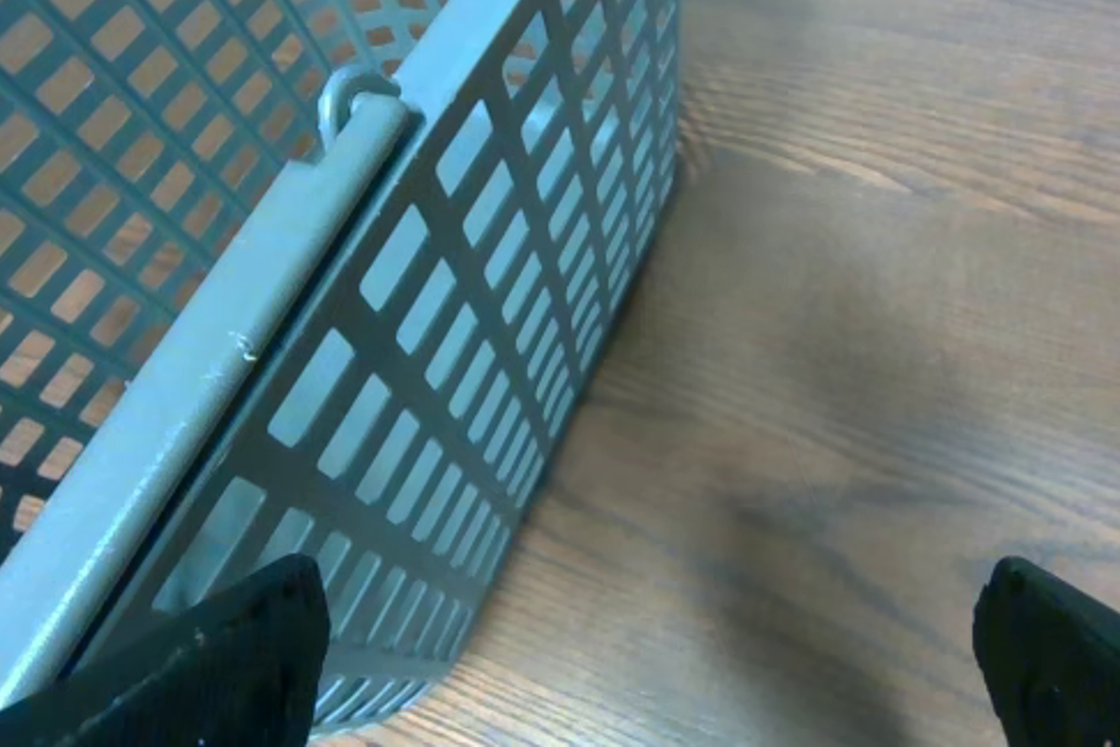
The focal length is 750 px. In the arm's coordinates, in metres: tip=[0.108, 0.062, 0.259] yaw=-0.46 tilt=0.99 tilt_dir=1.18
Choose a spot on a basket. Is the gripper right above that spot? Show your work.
Basket: pixel (300, 333)
Spot straight below the gripper: (706, 723)
Error right in the picture ≈ -0.059 m
Error up in the picture ≈ 0.044 m
Picture right, in the arm's axes = (cos(yaw), sin(yaw)) = (cos(-0.46), sin(-0.46)) = (0.896, -0.444)
Picture up, in the arm's axes = (-sin(yaw), cos(yaw)) = (0.444, 0.896)
Move = error right × picture right + error up × picture up = -0.059 × (0.896, -0.444) + 0.044 × (0.444, 0.896) = (-0.033, 0.066) m
Target = tip + move = (0.108, 0.062) + (-0.033, 0.066) = (0.075, 0.128) m
Length of the move = √((-0.033)² + 0.066²) = 0.074 m
Lined up (within 0.02 m)? 0.074 ≥ 0.02, so no
